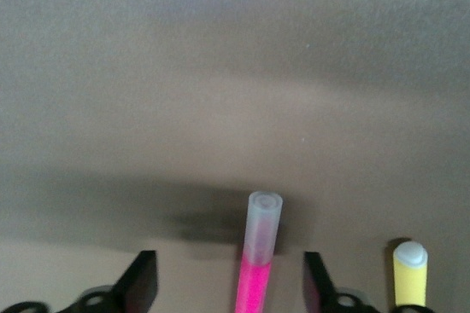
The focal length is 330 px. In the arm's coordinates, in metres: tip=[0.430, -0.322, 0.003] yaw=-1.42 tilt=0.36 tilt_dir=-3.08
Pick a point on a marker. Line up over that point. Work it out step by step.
Marker: pixel (253, 304)
Going straight down, the gripper lands at: (231, 258)
Offset right in the picture ≈ 0.011 m
Offset up in the picture ≈ -0.025 m
Picture right, in the arm's axes = (cos(yaw), sin(yaw)) = (cos(-1.42), sin(-1.42)) = (0.150, -0.989)
Picture up, in the arm's axes = (-sin(yaw), cos(yaw)) = (0.989, 0.150)
Move = offset right × picture right + offset up × picture up = 0.011 × (0.150, -0.989) + (-0.025) × (0.989, 0.150) = (-0.023, -0.015) m
New position = tip + move = (0.430, -0.322) + (-0.023, -0.015) = (0.407, -0.337) m
Distance to move = √((-0.023)² + (-0.015)²) = 0.027 m
Lined up before the move (within 0.02 m)? 0.027 ≥ 0.02, so no
